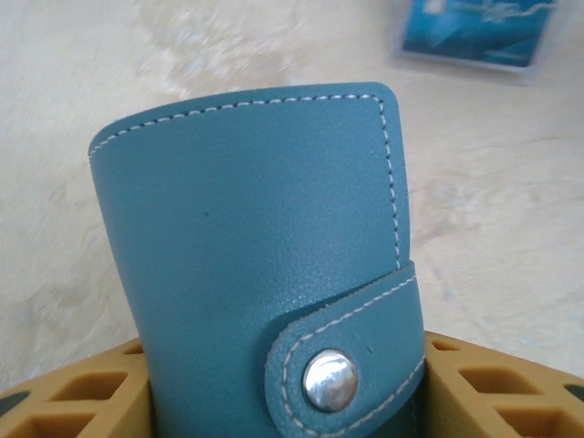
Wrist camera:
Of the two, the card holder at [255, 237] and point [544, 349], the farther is point [544, 349].
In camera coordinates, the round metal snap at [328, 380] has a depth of 5.6 centimeters.
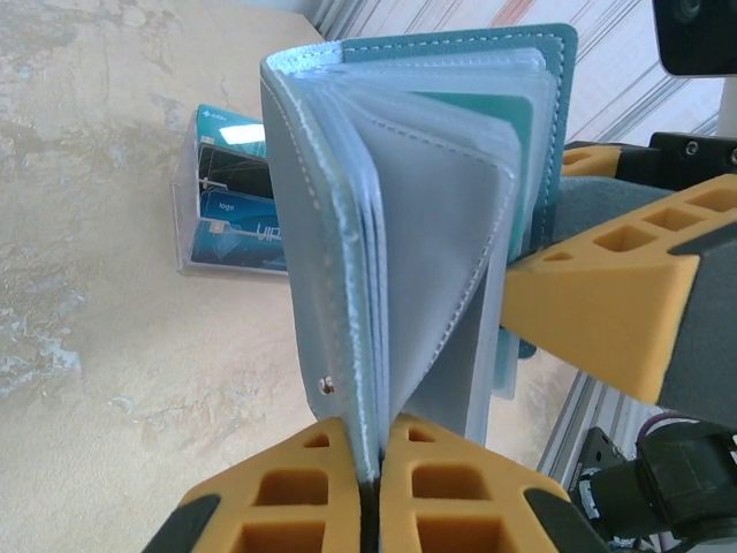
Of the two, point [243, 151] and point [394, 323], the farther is point [243, 151].
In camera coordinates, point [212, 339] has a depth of 32.7 centimeters.
